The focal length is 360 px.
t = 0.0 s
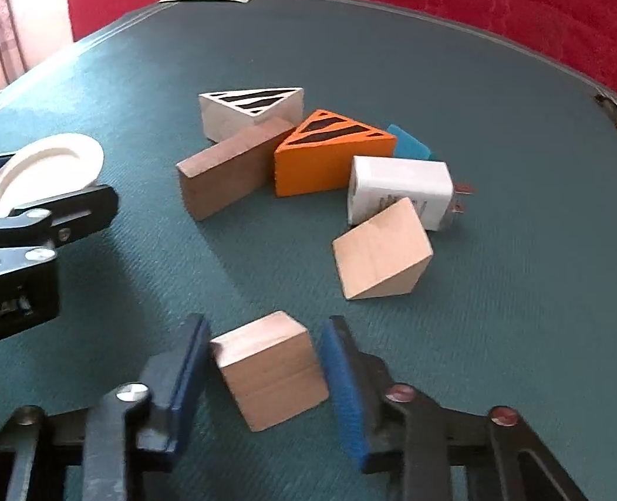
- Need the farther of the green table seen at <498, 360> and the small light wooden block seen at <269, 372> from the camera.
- The green table.
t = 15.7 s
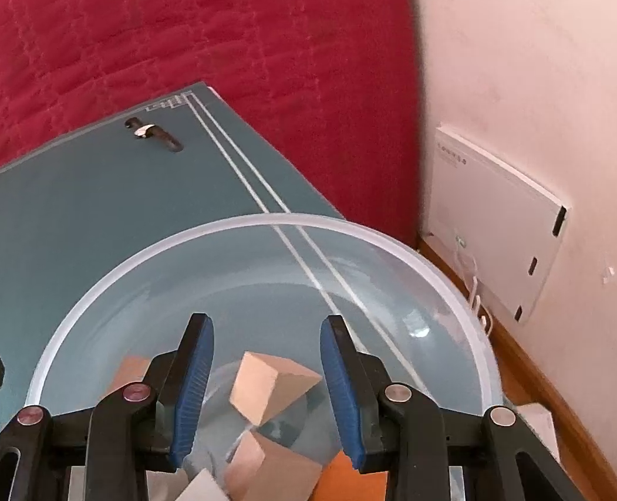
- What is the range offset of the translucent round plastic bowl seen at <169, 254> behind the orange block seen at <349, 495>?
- 9.4 cm.
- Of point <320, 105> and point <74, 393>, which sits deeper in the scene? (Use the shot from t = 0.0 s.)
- Point <320, 105>.
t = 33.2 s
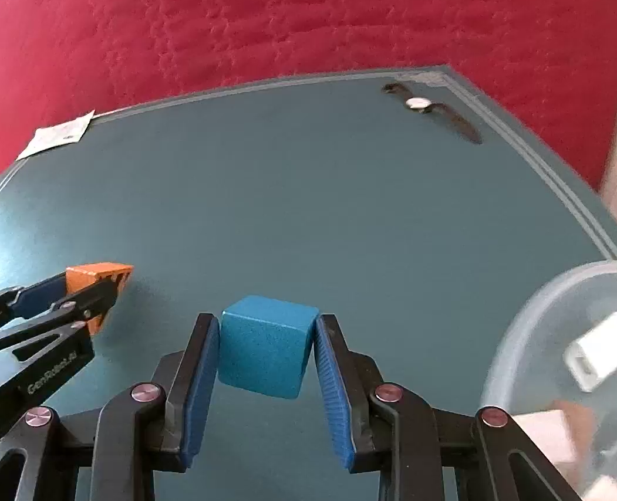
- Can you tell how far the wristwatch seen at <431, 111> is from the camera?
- 41.1 cm.
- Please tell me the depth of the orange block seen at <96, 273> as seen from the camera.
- 20.1 cm.
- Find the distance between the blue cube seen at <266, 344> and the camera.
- 11.6 cm.
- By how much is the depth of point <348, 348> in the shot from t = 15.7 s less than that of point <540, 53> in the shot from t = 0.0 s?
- 29.4 cm.
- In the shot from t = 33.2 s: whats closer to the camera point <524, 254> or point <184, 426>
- Point <184, 426>.
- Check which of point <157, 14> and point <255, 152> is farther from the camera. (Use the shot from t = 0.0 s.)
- Point <157, 14>.
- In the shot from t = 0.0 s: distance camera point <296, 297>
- 14.4 cm.
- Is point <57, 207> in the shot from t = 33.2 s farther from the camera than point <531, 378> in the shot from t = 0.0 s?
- Yep.
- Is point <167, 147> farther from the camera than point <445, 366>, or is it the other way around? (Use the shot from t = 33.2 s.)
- Point <167, 147>.
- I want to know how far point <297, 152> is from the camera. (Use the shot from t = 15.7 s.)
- 77.0 cm.
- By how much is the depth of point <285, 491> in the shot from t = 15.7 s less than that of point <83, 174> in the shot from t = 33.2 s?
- 26.3 cm.
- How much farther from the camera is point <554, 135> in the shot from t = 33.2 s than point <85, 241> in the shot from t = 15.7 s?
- 33.6 cm.
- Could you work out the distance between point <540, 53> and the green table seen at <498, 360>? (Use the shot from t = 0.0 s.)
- 50.7 cm.
